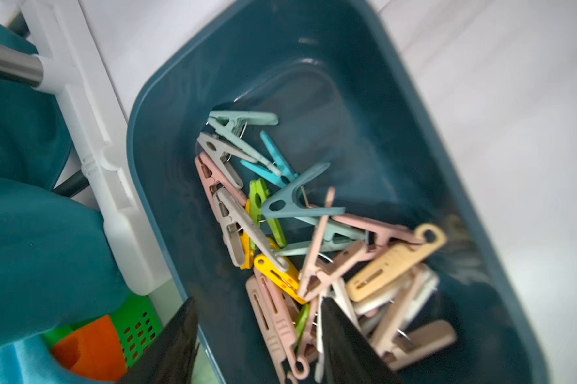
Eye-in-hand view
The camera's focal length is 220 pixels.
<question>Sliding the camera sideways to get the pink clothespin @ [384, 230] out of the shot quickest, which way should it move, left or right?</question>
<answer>left</answer>
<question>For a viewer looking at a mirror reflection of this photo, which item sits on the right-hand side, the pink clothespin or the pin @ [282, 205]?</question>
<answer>the pin</answer>
